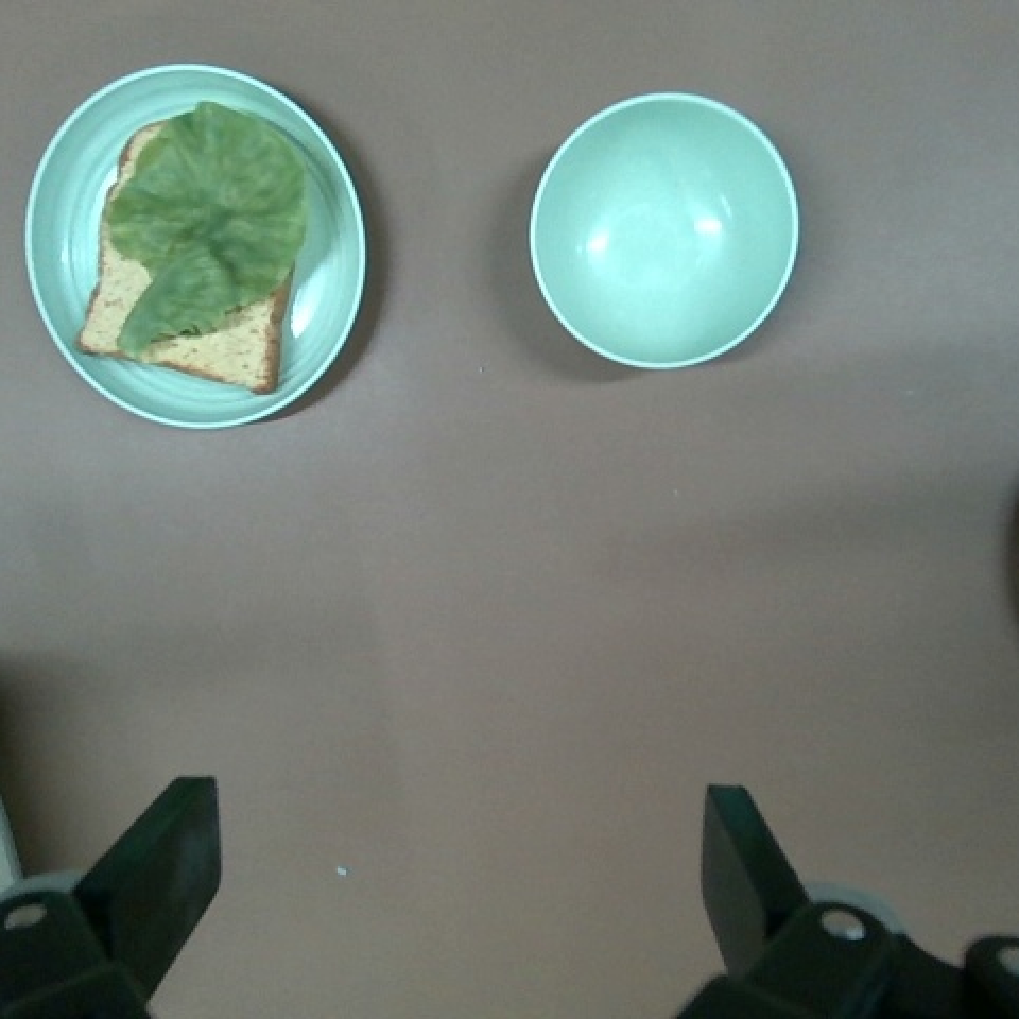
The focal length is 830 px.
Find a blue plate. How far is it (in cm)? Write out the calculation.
Location: (75, 170)
Opposite edges: (196, 66), (196, 427)
Span in the image = 427 - 66 = 361 px
Actual span ≈ 19.8 cm
Distance from the camera = focal length * actual span / span in the image = 830 * 19.8 / 361 = 45.5 cm
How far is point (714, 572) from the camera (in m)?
0.500
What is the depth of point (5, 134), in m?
0.481
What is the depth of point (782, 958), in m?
0.098
